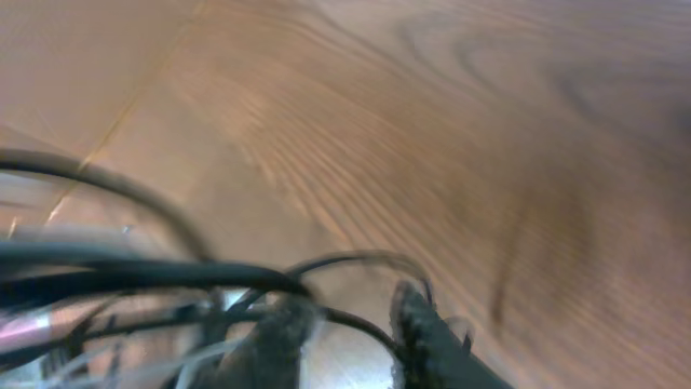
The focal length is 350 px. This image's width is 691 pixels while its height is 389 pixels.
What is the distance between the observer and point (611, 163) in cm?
26.4

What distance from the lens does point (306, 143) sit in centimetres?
44.0

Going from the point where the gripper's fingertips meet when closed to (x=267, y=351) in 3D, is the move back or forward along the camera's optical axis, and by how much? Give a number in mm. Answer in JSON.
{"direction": "back", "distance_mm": 33}

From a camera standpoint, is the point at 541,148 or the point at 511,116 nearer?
the point at 541,148

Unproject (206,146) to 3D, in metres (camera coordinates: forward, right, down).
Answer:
(0.552, -0.214, -0.073)

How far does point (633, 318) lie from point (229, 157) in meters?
0.475

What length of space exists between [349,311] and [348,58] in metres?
0.313

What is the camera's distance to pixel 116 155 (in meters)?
0.709

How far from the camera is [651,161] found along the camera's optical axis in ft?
0.827

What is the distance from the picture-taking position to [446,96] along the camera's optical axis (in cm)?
36.0

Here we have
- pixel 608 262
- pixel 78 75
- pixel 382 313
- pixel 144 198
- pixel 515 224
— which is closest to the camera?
pixel 608 262

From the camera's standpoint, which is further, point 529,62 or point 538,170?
point 529,62

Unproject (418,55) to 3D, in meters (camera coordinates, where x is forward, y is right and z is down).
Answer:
(0.399, 0.087, -0.156)

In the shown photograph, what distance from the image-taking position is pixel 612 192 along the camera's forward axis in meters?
0.257

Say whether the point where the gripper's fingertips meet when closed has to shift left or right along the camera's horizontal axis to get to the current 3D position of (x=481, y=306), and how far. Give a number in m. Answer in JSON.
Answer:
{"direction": "right", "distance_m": 0.110}

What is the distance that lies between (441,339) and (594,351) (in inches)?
9.33

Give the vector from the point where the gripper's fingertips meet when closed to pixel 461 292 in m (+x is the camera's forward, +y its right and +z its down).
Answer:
(0.191, 0.098, 0.047)

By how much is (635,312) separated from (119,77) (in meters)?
0.892

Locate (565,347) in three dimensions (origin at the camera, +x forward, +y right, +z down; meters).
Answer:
(0.239, 0.154, 0.107)

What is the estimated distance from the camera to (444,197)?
322mm

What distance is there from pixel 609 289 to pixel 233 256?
37.4 cm

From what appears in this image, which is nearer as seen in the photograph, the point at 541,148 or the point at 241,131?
the point at 541,148

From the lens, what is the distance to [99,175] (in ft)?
2.347

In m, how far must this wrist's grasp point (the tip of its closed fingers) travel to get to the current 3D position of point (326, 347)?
0.259

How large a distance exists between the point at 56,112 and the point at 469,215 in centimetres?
81.8

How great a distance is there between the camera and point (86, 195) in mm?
714

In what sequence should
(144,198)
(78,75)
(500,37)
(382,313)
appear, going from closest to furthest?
(382,313), (500,37), (144,198), (78,75)
